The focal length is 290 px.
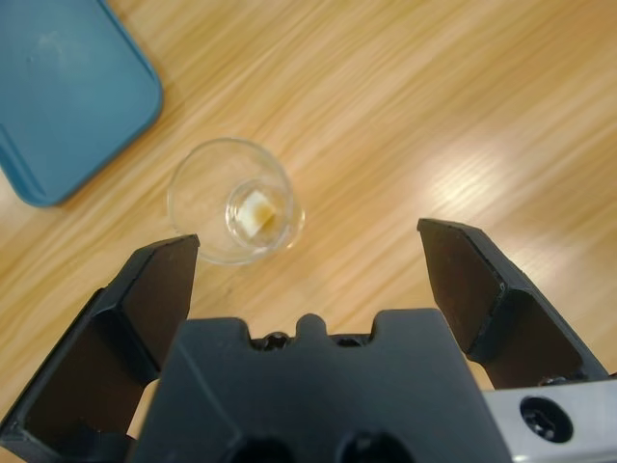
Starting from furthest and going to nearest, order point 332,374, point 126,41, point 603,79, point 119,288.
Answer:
point 126,41, point 603,79, point 119,288, point 332,374

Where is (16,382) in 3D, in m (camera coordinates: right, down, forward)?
(-0.294, 0.131, 0.271)

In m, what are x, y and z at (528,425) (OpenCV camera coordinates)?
(0.034, 0.028, 0.044)

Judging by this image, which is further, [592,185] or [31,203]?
[31,203]

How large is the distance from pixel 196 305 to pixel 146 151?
0.140 meters

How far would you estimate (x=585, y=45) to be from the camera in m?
0.207

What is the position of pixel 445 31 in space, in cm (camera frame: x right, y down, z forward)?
(10.1, -16.8, 21.8)

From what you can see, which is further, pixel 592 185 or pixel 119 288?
pixel 592 185

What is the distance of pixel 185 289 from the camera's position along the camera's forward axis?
105mm

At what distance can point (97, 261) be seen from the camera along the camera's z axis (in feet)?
0.844

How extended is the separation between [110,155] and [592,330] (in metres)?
0.413

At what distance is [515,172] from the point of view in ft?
0.710

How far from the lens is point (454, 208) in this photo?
0.729ft

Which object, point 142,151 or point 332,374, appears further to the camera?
point 142,151

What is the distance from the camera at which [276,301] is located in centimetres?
24.0

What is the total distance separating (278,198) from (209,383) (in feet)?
0.659

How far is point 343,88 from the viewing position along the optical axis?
0.228 meters

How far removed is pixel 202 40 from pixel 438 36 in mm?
191

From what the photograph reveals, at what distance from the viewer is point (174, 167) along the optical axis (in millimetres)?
245

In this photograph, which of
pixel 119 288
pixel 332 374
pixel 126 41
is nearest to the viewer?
pixel 332 374

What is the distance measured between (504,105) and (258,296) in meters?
0.244

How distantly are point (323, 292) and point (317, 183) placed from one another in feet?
0.293

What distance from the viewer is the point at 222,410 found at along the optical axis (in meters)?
0.043
